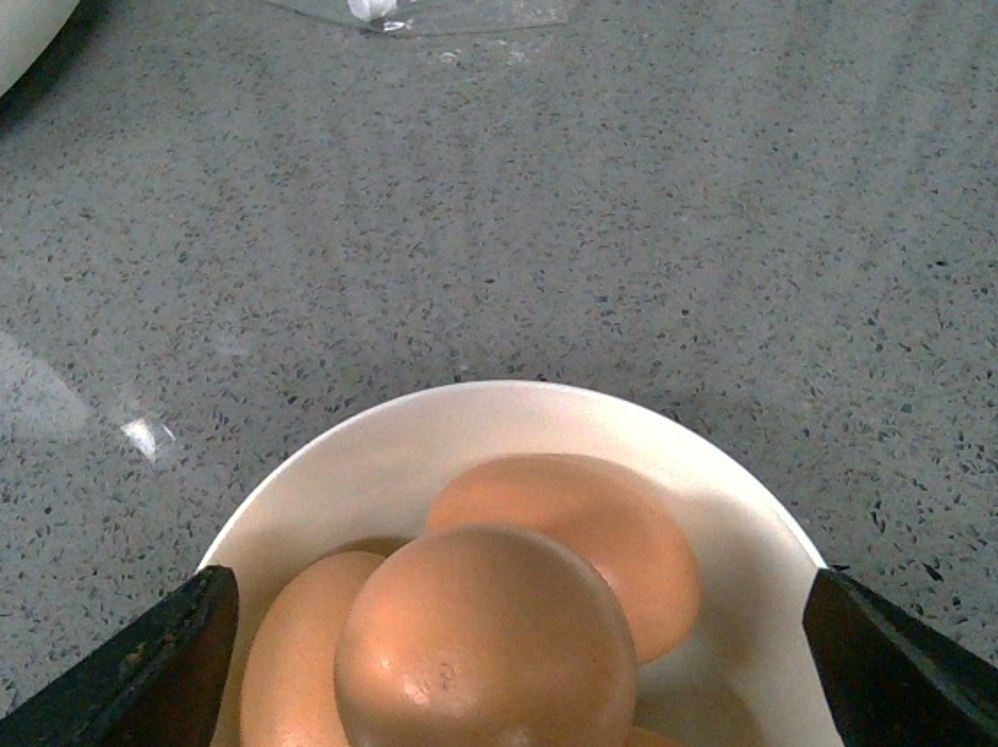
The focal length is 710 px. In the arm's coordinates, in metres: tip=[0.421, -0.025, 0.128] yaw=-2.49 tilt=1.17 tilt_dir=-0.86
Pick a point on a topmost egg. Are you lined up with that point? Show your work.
Topmost egg: pixel (488, 698)
Going straight down, the gripper lands at: (508, 590)
Offset right in the image ≈ -0.003 m
Offset up in the image ≈ -0.018 m
Image right, in the arm's axes = (cos(yaw), sin(yaw)) = (cos(-2.49), sin(-2.49)) = (-0.795, -0.606)
Image up, in the arm's axes = (-sin(yaw), cos(yaw)) = (0.606, -0.795)
Move = offset right * image right + offset up * image up = -0.003 * (-0.795, -0.606) + (-0.018) * (0.606, -0.795) = (-0.009, 0.016) m
New position = tip + move = (0.421, -0.025) + (-0.009, 0.016) = (0.412, -0.009) m
Length of the move = sqrt((-0.009)^2 + 0.016^2) = 0.018 m
Lined up (within 0.02 m)? 0.018 < 0.02, so yes
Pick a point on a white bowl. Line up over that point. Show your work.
White bowl: pixel (733, 513)
Going straight down, the gripper lands at: (508, 590)
Offset right in the image ≈ 0.041 m
Offset up in the image ≈ 0.022 m
Image right, in the arm's axes = (cos(yaw), sin(yaw)) = (cos(-2.49), sin(-2.49)) = (-0.795, -0.606)
Image up, in the arm's axes = (-sin(yaw), cos(yaw)) = (0.606, -0.795)
Move = offset right * image right + offset up * image up = 0.041 * (-0.795, -0.606) + 0.022 * (0.606, -0.795) = (-0.019, -0.042) m
New position = tip + move = (0.421, -0.025) + (-0.019, -0.042) = (0.402, -0.067) m
Length of the move = sqrt((-0.019)^2 + (-0.042)^2) = 0.046 m
Already lined up (within 0.02 m)? 0.046 >= 0.02, so no
